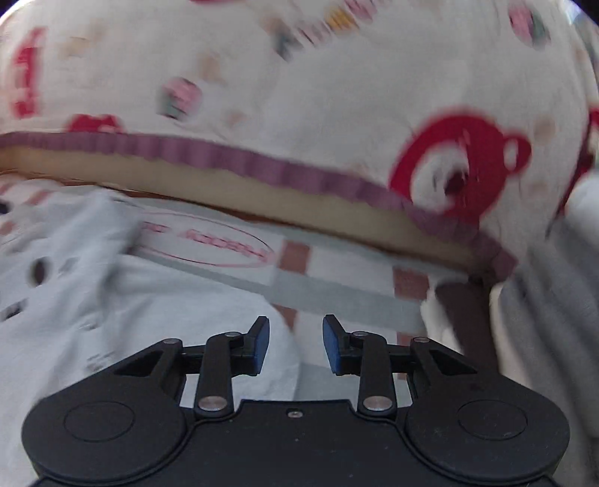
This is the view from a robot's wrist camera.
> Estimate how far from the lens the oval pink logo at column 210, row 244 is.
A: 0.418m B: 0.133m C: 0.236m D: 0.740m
A
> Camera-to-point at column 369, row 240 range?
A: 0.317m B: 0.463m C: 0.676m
B
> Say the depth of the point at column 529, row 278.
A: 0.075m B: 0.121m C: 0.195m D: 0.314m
C
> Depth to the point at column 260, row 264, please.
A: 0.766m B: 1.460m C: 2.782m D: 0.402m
D
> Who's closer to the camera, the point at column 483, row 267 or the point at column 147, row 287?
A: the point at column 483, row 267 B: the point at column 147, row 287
B
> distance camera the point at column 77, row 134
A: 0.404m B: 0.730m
A
